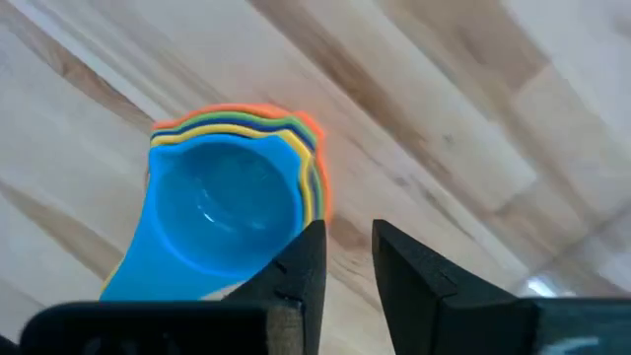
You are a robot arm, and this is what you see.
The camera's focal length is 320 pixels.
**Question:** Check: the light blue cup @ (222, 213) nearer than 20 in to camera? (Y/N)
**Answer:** Y.

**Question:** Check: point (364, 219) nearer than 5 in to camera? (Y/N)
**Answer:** N.

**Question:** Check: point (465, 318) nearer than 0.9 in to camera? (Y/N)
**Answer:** N.

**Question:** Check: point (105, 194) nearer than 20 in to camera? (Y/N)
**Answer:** Y.

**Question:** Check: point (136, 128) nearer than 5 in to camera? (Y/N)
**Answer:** N.

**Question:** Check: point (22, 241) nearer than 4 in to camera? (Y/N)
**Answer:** N.

